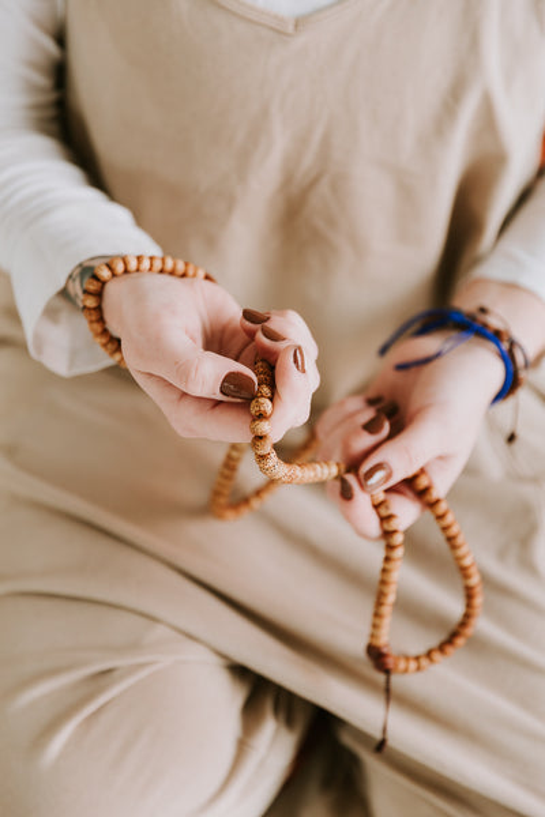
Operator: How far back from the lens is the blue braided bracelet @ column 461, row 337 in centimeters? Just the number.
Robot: 49.0
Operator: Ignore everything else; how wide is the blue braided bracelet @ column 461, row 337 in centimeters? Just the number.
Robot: 6.8
